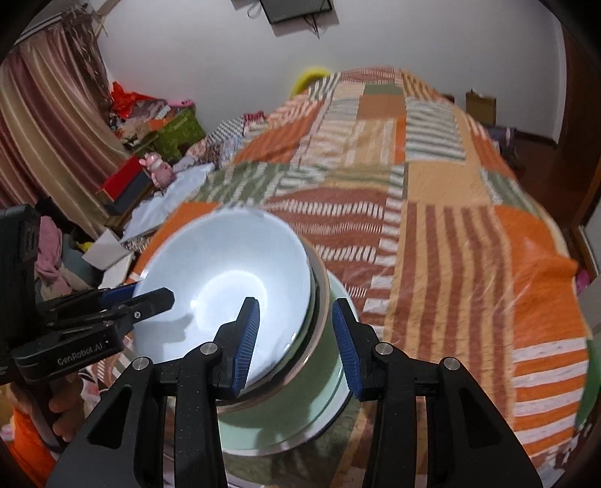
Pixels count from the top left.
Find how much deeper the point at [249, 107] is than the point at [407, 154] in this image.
1.126 m.

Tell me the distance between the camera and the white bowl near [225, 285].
0.194 m.

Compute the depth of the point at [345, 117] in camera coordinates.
0.464 m.

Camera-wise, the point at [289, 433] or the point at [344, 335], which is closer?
The point at [344, 335].

